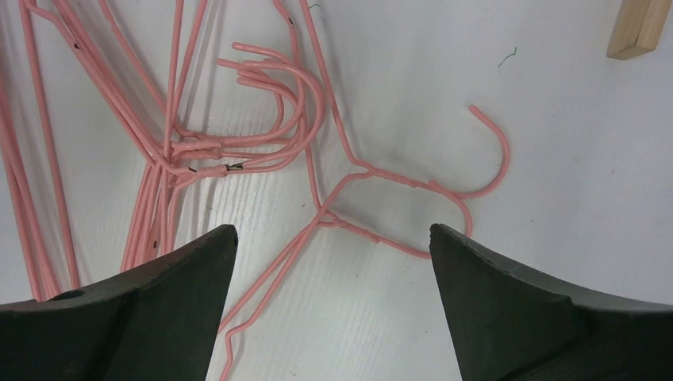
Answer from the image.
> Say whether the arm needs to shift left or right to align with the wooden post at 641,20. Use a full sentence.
With the gripper as reference, the wooden post at 641,20 sits to the right.
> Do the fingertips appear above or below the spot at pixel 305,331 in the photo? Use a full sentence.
The fingertips appear above the spot at pixel 305,331 in the photo.
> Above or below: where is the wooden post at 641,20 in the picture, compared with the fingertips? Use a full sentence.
In the picture, the wooden post at 641,20 is above the fingertips.
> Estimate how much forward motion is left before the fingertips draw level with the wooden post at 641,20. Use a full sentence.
In the pointing direction, the distance still to close between the jaws and the wooden post at 641,20 is 133 mm.
